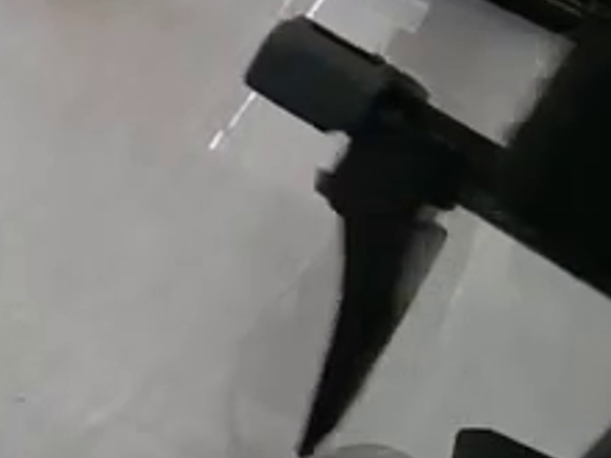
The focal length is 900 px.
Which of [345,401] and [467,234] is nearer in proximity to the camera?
[345,401]

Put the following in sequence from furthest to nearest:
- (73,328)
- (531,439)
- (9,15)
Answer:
(9,15)
(531,439)
(73,328)

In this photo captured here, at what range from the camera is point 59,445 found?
1.110 feet

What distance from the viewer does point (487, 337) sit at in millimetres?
457

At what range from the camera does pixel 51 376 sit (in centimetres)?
35.7

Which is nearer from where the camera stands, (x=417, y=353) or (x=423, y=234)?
(x=423, y=234)

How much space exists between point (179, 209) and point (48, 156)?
0.070 metres

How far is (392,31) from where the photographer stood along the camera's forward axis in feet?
2.008

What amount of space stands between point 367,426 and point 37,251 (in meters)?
0.167

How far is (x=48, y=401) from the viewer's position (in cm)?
34.9

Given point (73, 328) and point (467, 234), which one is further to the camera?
point (467, 234)

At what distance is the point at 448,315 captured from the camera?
45.8 centimetres

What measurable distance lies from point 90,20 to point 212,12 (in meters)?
0.080

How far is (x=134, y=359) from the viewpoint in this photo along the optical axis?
14.84 inches

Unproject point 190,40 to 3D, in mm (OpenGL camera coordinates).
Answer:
(-70, 111, -539)

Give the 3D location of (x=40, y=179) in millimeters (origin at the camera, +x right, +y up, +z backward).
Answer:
(-129, 25, -428)

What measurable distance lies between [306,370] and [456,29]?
318 mm

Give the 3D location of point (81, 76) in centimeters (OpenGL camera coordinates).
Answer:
(-12.2, 8.3, -48.8)

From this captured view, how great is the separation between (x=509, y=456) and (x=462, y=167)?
0.426 feet

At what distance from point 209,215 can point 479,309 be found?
142 millimetres

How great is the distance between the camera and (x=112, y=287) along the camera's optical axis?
0.398 metres

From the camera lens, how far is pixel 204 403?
37.4 centimetres

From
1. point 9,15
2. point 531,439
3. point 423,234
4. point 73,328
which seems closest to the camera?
point 423,234
